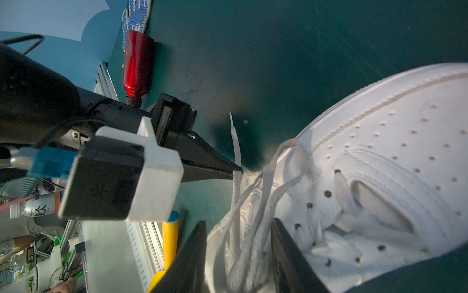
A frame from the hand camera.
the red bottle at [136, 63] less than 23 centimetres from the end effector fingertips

no

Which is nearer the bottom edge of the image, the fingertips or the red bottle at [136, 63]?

the fingertips

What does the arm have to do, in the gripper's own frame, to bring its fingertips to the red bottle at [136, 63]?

left 19.1 centimetres, up 5.8 centimetres, forward 28.7 centimetres

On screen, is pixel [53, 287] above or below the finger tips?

below

